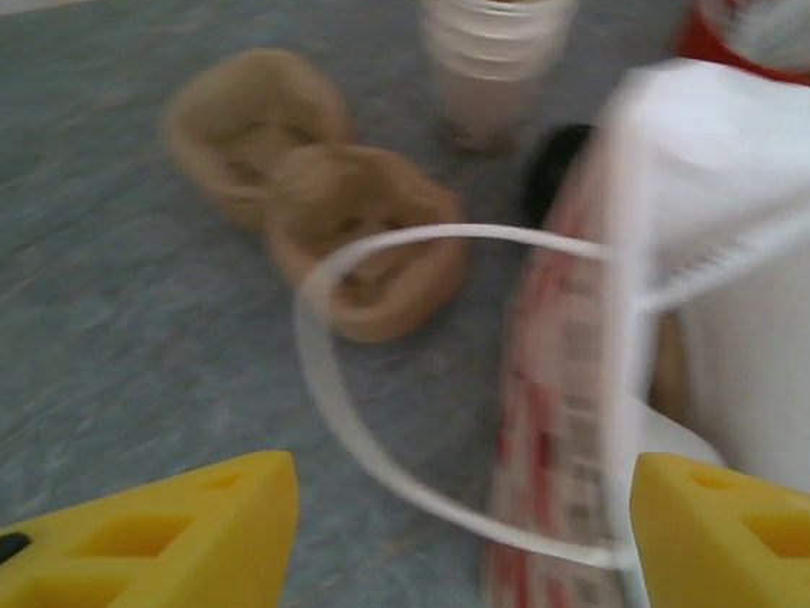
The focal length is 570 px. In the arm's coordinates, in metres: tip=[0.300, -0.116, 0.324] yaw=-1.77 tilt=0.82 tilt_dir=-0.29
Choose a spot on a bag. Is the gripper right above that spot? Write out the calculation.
Bag: at (726, 191)
Going straight down, the gripper lands at: (423, 485)
Gap right in the picture ≈ 0.119 m
Gap up in the picture ≈ 0.113 m
Picture right, in the arm's axes = (cos(yaw), sin(yaw)) = (cos(-1.77), sin(-1.77)) = (-0.198, -0.980)
Picture up, in the arm's axes = (-sin(yaw), cos(yaw)) = (0.980, -0.198)
Move = gap right × picture right + gap up × picture up = 0.119 × (-0.198, -0.980) + 0.113 × (0.980, -0.198) = (0.087, -0.139) m
Goal = tip + move = (0.300, -0.116) + (0.087, -0.139) = (0.387, -0.255) m
Length of the move = √(0.087² + (-0.139)²) = 0.164 m
Lined up (within 0.02 m)? 0.164 ≥ 0.02, so no
